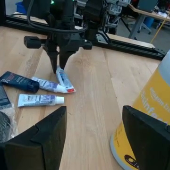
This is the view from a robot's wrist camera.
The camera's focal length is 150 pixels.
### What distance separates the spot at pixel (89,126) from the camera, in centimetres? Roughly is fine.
34 centimetres or so.

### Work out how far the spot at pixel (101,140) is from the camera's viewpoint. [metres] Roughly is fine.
I'd estimate 0.32 metres.

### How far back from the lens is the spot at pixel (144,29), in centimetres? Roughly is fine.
371 centimetres.

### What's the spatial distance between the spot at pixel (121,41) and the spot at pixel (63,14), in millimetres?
Around 449 millimetres, point to point.

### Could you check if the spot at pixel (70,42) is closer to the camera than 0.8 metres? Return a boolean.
true

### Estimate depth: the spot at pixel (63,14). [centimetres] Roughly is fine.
The depth is 34 centimetres.

